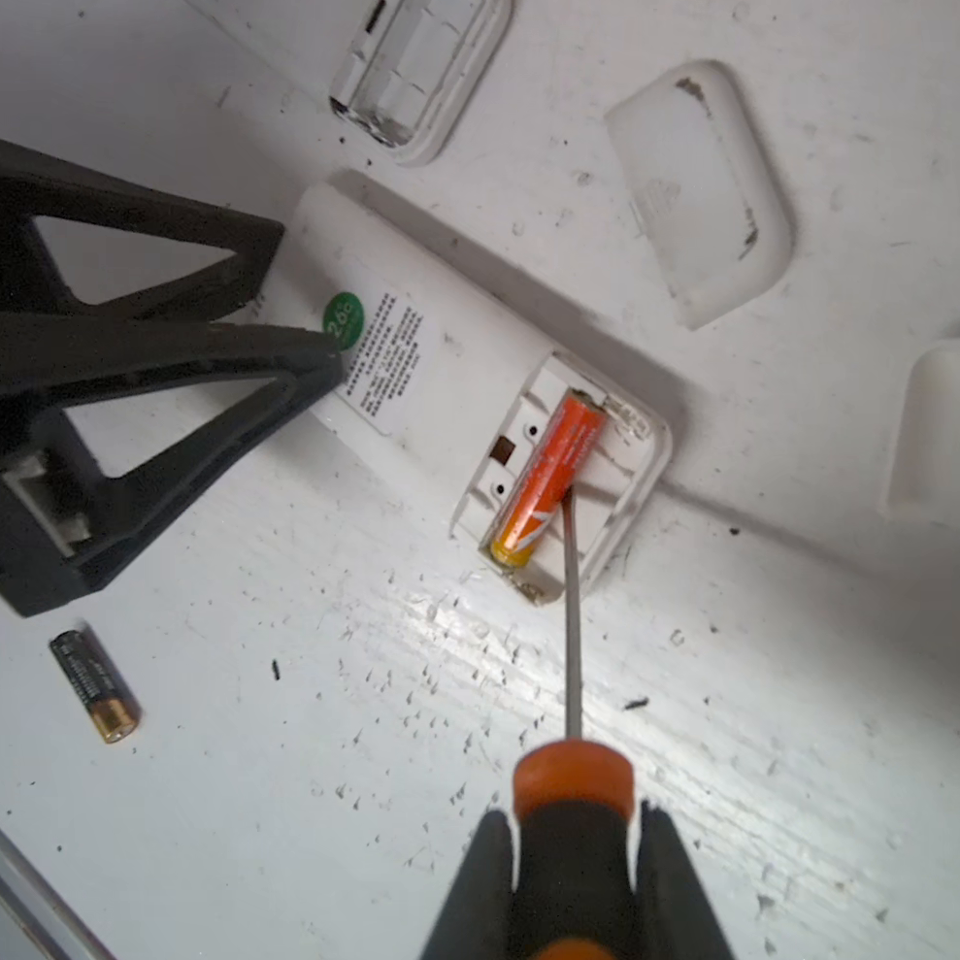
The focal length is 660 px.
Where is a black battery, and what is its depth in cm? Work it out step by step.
Location: (98, 682)
Endpoints: (66, 631), (128, 734)
Size in the image = sqrt((128 - 66)**2 + (734 - 631)**2) = 120 px
True size ~ 4.4 cm
Distance = focal length * true size / size in the image = 660 * 4.4 / 120 = 24.2 cm
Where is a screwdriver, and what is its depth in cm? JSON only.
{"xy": [572, 783], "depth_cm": 8.4}
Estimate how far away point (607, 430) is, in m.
0.156
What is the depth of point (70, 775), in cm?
25.0
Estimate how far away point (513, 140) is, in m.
0.174
